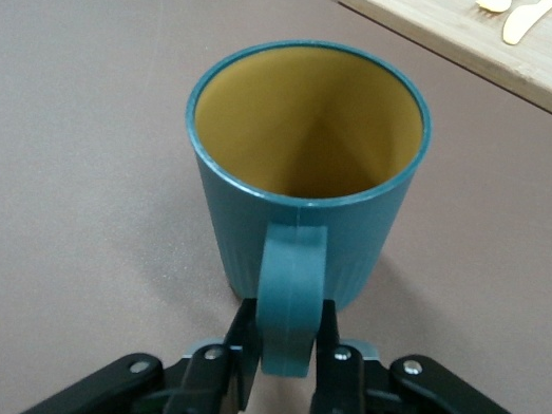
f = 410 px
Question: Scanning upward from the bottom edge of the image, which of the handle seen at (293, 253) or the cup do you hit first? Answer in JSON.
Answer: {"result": "the handle"}

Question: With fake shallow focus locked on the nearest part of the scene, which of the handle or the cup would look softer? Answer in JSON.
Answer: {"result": "the cup"}

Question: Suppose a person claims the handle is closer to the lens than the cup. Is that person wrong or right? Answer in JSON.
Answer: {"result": "right"}

